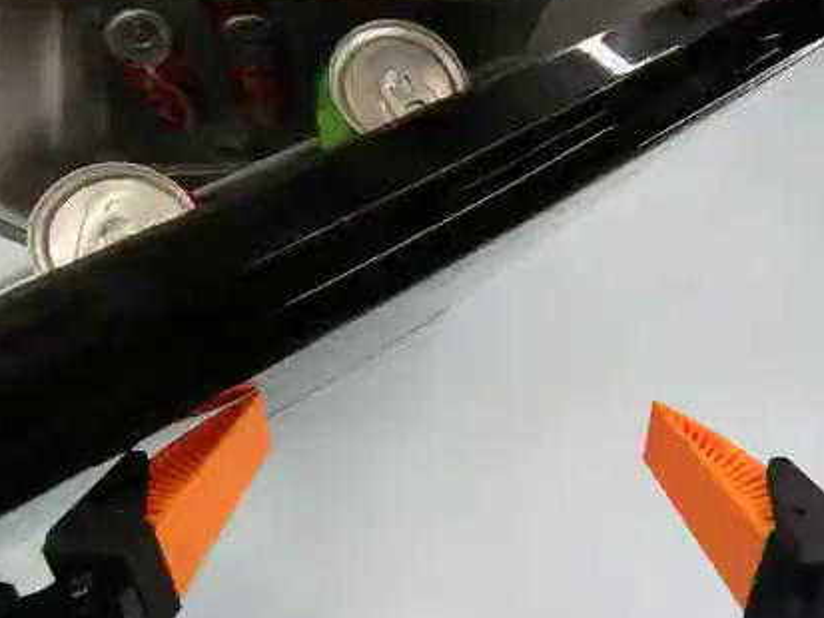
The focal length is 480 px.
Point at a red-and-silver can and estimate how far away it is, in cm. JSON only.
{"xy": [138, 34], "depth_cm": 39.0}
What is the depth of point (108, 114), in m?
0.46
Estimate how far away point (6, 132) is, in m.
0.32
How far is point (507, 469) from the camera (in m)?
0.91
